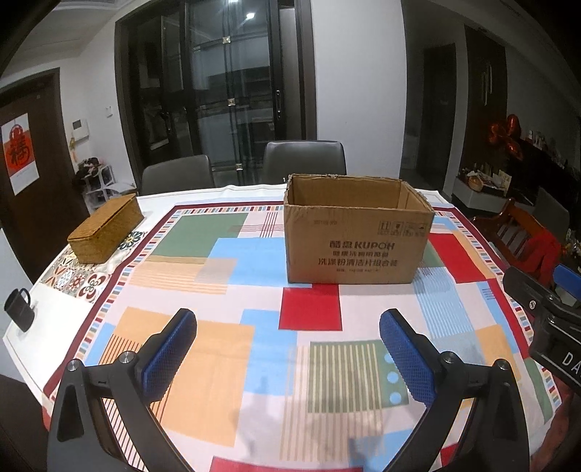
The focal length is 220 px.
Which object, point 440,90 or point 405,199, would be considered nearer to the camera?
point 405,199

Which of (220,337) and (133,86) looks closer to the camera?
(220,337)

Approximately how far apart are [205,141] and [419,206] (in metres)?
1.627

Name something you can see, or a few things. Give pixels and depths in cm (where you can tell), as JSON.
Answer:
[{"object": "table", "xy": [22, 338]}, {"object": "bright tablecloth", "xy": [232, 381], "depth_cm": 25.3}, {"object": "cardboard box", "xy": [358, 247], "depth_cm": 32.9}, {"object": "woven box", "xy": [105, 229], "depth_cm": 47.1}]

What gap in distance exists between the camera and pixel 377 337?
0.295m

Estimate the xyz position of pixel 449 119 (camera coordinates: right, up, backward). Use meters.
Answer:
(2.018, 1.598, -1.900)

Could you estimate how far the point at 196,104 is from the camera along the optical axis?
1304mm

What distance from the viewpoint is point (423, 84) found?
2242 mm

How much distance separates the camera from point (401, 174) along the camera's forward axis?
298.4 cm

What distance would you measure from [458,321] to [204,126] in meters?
1.786

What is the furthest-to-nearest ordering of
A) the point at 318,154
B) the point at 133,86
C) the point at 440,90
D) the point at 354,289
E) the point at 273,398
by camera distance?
1. the point at 440,90
2. the point at 133,86
3. the point at 318,154
4. the point at 354,289
5. the point at 273,398

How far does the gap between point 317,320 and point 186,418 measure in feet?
0.797

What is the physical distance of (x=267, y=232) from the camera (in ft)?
1.750

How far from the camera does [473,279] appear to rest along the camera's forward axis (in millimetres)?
357

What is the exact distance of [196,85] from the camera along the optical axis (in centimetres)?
121.3

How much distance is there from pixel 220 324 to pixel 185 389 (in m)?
0.123

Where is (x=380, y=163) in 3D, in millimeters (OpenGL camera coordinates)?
(626, 569, -1359)

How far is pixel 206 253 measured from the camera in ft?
1.565
